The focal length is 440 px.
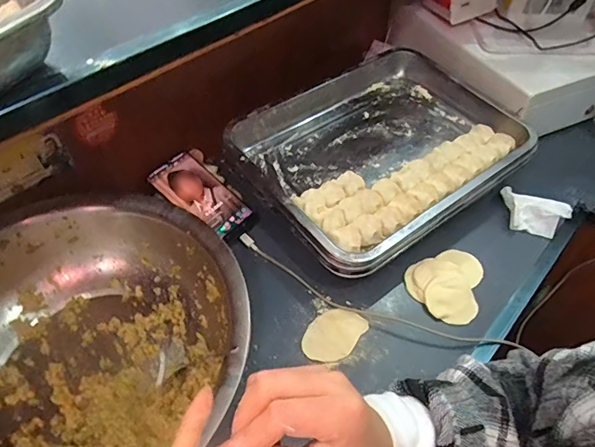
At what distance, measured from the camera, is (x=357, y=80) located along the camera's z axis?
0.738 m

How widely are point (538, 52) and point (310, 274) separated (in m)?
0.512

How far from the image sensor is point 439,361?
0.478 m

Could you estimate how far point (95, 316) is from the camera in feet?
1.685

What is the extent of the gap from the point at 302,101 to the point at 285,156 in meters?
0.140

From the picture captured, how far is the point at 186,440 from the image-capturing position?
0.820ft

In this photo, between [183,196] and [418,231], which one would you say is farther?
[183,196]

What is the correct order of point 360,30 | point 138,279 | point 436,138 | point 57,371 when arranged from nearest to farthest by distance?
point 57,371
point 138,279
point 436,138
point 360,30

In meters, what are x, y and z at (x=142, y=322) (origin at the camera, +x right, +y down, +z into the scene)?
(-0.178, 0.113, 0.503)

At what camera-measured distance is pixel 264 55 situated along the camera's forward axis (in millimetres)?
734

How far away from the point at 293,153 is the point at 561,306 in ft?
1.702

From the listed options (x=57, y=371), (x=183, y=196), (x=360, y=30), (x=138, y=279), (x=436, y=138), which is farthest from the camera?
(x=360, y=30)

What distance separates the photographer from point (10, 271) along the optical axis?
496mm

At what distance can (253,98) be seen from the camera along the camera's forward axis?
29.55 inches

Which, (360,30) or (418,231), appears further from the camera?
(360,30)

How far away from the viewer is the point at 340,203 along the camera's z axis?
1.844 ft

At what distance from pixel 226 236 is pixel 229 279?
14.4 cm

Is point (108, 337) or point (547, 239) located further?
point (547, 239)

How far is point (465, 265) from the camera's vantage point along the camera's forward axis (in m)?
0.558

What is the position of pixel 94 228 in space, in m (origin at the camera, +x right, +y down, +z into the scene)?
(-0.239, 0.006, 0.515)

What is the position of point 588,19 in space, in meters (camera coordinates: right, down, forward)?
(0.519, -0.364, 0.779)

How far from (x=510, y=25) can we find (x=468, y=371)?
0.616 meters

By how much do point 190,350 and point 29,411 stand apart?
16.9 centimetres
